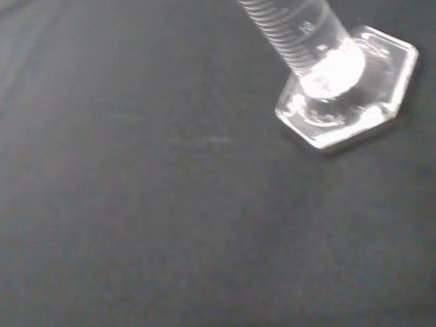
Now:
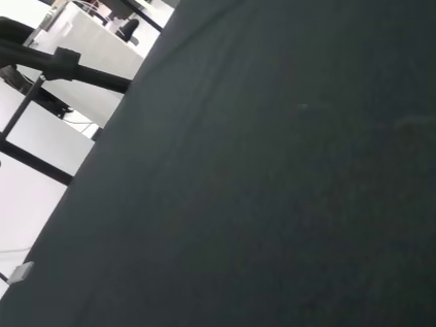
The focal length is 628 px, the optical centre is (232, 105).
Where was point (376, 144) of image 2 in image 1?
[182, 159]
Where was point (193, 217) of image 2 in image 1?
[0, 215]
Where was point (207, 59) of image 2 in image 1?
[9, 49]
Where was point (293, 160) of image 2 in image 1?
[105, 166]
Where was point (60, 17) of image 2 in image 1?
out of view
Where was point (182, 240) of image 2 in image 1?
out of view
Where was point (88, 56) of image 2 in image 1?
out of view
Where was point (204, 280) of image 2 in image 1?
[15, 277]
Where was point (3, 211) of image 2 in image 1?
out of view
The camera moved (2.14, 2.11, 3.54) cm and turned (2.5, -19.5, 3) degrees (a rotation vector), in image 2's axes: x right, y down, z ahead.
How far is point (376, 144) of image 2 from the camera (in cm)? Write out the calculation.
Match in image 1: (182, 159)
Lens distortion: small
Corrected for the turn = (182, 159) rotated by (-2.5, 19.5, -3) degrees = (404, 186)
Disparity in y = 186 - 144 = 42 px
Pixels from centre = 186 - 105 = 81 px
Depth = (focal length * move down - pixels from centre * move ahead) / disparity = (628 * 2.11 - 81 * 3.54) / 42 = (1325.08 - 286.74) / 42 = 1038.34 / 42 = 24.7 cm
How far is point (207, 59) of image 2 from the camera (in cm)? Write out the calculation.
Match in image 1: (9, 49)
Lens distortion: small
Corrected for the turn = (9, 49) rotated by (-2.5, 19.5, -3) degrees = (230, 85)
Disparity in y = 85 - 59 = 26 px
Pixels from centre = 85 - 105 = -20 px
Depth = (focal length * move down - pixels from centre * move ahead) / disparity = (628 * 2.11 - (-20) * 3.54) / 26 = (1325.08 - (-70.8)) / 26 = 1395.88 / 26 = 53.7 cm
